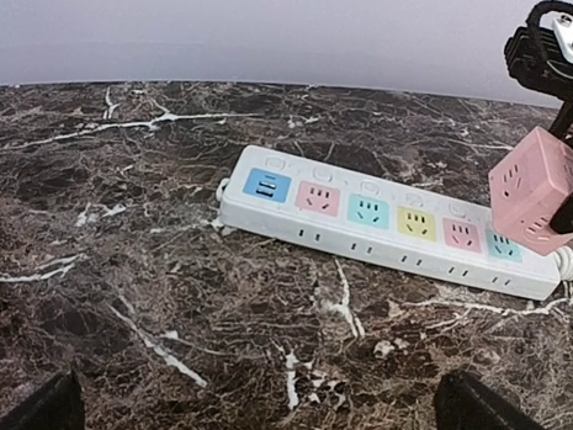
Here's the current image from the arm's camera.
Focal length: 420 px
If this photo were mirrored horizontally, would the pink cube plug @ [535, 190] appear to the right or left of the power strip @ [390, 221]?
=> Left
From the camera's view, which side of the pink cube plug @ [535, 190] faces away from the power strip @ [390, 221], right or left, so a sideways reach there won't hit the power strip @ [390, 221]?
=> Right
